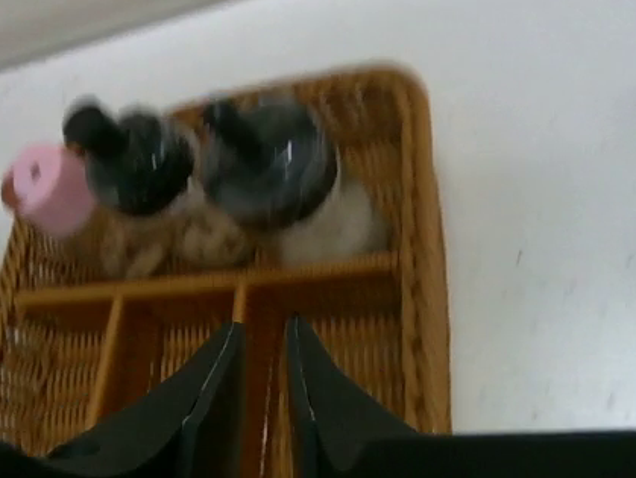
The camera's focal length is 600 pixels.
Looking through the camera, the point at column 439, row 424 is about 254 mm away.
Looking at the point at column 474, row 248 and the point at column 278, row 46, the camera sits closer to the point at column 474, row 248.
The depth at the point at column 477, row 160 is 370 mm.
Depth-wise, of the point at column 314, row 31 and the point at column 585, row 422, the nearer is the point at column 585, row 422.
